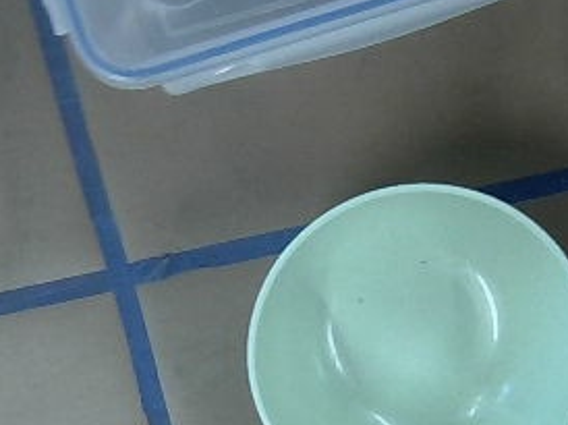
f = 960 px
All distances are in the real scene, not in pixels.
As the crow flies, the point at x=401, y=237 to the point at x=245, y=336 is 8.4 cm.
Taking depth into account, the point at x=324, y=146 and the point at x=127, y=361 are 13.2 cm apart.
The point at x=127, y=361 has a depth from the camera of 44.0 cm.
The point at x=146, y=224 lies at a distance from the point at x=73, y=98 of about 6.0 cm.
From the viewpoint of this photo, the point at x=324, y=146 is 41.8 cm away.
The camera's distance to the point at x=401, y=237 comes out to 41.1 cm.
